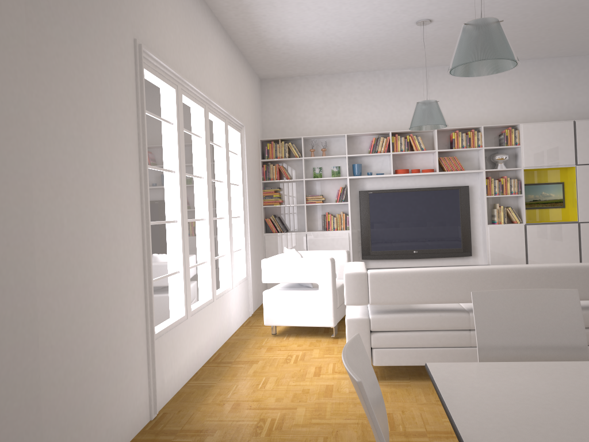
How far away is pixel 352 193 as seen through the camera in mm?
8013

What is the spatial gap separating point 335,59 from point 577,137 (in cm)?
367

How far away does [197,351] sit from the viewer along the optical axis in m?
4.42

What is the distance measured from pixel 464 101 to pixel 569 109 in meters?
1.55

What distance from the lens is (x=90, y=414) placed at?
2.63 m

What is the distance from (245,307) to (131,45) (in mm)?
3877

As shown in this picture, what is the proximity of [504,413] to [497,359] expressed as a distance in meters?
0.88

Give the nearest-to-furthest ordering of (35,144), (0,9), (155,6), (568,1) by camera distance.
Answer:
(0,9)
(35,144)
(155,6)
(568,1)

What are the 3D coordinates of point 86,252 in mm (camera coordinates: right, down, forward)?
(-1085, 222, 2662)

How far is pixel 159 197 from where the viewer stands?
3836mm

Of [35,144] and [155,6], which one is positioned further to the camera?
[155,6]

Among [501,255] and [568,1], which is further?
[501,255]

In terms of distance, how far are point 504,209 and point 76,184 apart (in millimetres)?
6484

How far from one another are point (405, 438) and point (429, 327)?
1087mm

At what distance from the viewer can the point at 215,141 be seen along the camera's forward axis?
216 inches

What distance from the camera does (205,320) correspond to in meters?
4.68

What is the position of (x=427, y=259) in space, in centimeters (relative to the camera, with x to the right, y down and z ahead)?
(205, 76, 789)

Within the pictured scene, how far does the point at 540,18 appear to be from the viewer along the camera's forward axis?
6.06 meters

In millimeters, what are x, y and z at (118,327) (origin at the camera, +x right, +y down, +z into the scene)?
(-1028, 683, 2984)

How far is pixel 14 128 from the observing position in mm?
1855

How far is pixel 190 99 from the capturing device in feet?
14.9

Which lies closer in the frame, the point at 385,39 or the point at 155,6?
the point at 155,6

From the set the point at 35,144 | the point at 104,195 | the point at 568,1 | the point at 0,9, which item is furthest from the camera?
the point at 568,1
